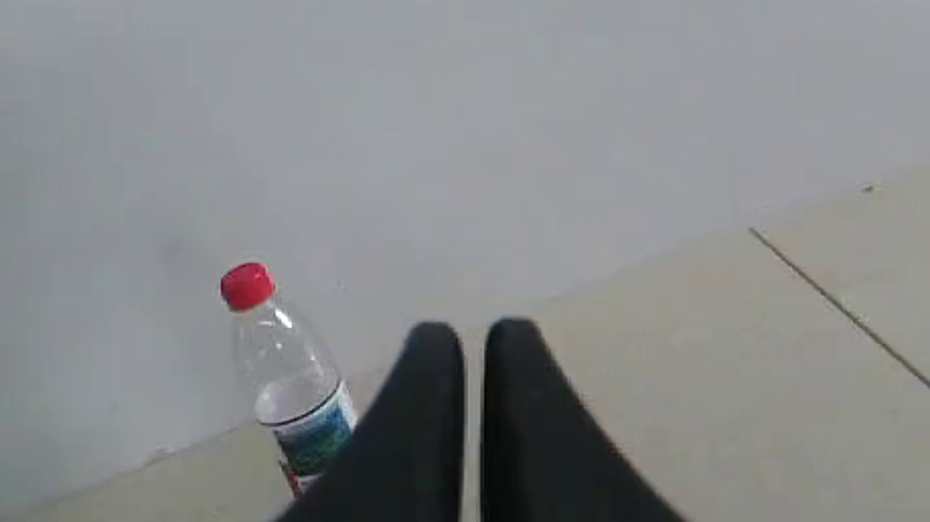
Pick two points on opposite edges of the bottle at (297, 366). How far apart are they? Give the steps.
True size ≈ 5.8 cm
Edges: (250, 389), (329, 352)
Size in the image = √((329 − 250)² + (389 − 352)²) = 87 px
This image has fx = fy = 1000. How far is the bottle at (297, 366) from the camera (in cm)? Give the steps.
Distance from the camera = focal length × true size / size in the image = 1000 × 5.8 / 87 = 66.7 cm
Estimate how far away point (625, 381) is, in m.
0.82
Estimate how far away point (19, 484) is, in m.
0.89
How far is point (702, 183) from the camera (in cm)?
91.6
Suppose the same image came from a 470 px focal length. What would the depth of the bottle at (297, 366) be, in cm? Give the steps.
Distance from the camera = focal length × true size / size in the image = 470 × 5.8 / 87 = 31.3 cm
